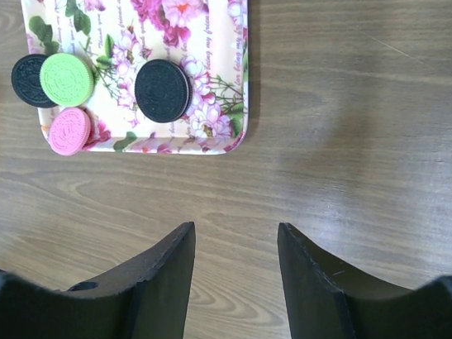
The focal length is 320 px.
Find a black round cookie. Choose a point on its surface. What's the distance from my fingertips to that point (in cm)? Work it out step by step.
Where the fingertips would meet: at (234, 222), depth ≈ 14.9 cm
Black round cookie: at (162, 88), depth ≈ 23.7 cm
Ahead = object depth − fingertip depth = 23.7 − 14.9 = 8.8 cm
Right of the fingertips ≈ -5.3 cm
Down from the fingertips ≈ -8.9 cm
Total distance = √(ahead² + right² + down²) = √(8.8² + (-5.3)² + (-8.9)²) = 13.6 cm
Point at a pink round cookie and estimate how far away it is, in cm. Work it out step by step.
Location: (70, 129)
Edges: (59, 154), (79, 109)
Span in the image = √((79 − 59)² + (154 − 109)²) = 49 px
Physical span ≈ 4.3 cm
Depth = focal length × physical span / span in the image = 320 × 4.3 / 49 = 28.1 cm
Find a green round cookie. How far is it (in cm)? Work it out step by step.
Location: (66, 79)
Edges: (40, 80), (92, 80)
Span in the image = 92 − 40 = 52 px
Physical span ≈ 4.6 cm
Depth = focal length × physical span / span in the image = 320 × 4.6 / 52 = 28.3 cm
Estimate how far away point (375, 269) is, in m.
0.216
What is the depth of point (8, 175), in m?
0.374
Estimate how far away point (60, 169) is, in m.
0.331
